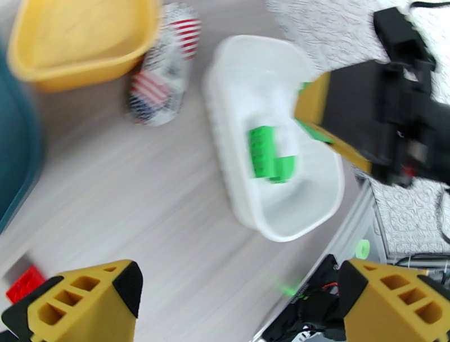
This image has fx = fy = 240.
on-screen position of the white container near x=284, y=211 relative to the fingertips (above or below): above
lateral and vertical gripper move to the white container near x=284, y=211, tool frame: 7cm to the right; 12cm down
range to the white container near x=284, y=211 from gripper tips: 25cm
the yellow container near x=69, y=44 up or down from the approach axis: up
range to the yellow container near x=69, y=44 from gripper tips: 29cm
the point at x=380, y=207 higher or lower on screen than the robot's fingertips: higher
